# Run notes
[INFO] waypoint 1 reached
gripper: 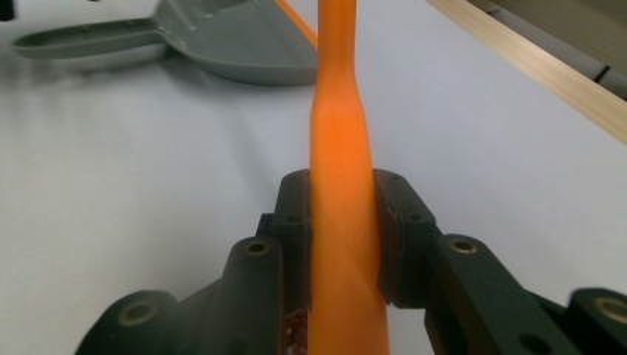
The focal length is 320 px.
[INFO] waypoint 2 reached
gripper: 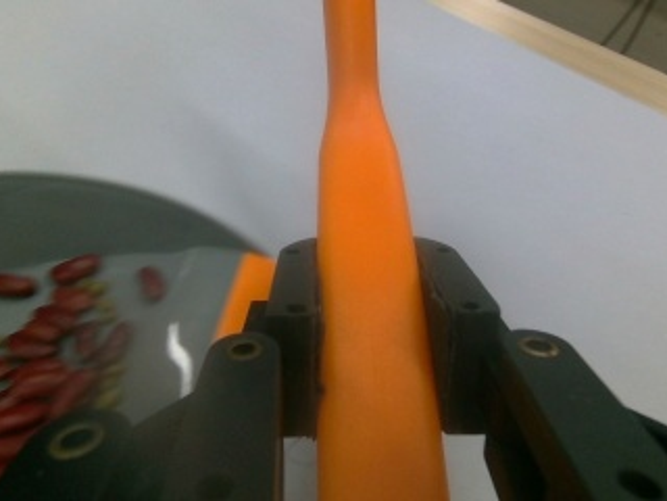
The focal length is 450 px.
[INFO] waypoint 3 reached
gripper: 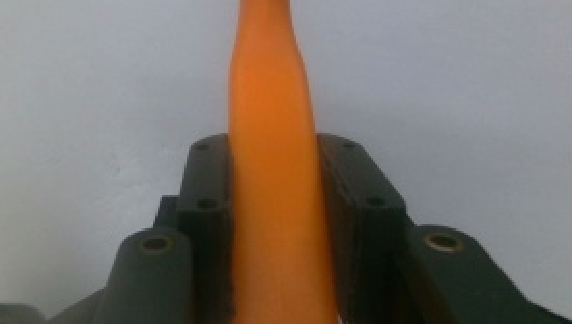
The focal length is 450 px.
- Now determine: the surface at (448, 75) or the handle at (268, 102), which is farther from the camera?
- The surface at (448, 75).
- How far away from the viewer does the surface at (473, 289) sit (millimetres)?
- 63mm.
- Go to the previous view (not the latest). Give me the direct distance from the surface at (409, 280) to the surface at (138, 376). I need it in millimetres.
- 100mm.
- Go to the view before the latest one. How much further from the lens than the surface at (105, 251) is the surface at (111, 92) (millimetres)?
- 59mm.
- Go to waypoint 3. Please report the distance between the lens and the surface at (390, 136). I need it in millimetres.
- 210mm.
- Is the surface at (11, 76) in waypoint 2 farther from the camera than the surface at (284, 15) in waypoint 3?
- Yes.
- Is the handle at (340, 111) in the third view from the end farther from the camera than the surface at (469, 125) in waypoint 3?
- No.
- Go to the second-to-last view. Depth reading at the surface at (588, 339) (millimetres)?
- 172mm.
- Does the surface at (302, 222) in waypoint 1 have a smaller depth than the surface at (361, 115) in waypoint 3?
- Yes.
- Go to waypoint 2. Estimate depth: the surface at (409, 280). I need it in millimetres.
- 94mm.
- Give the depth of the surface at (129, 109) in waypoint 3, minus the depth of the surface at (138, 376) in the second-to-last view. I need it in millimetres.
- 63mm.
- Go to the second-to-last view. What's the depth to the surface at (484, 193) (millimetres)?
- 214mm.
